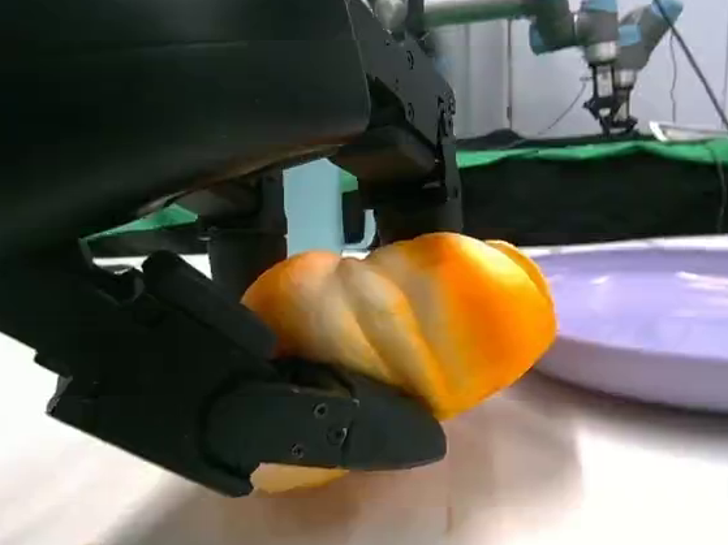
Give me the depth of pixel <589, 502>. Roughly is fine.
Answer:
0.13 metres.
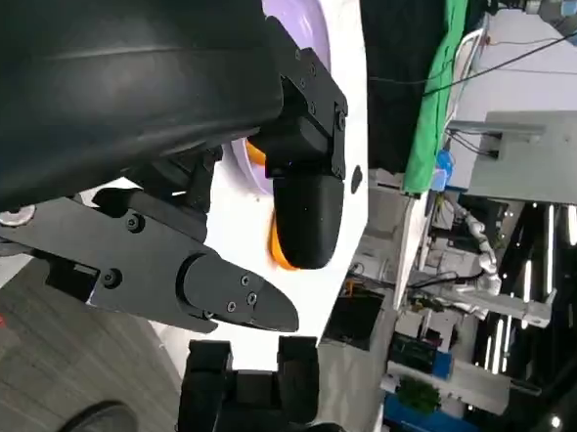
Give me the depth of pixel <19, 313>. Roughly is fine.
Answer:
0.92 metres.
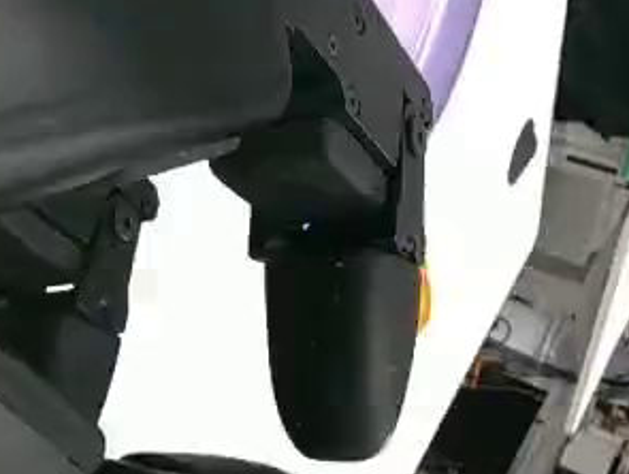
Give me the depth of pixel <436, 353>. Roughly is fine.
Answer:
0.69 metres.
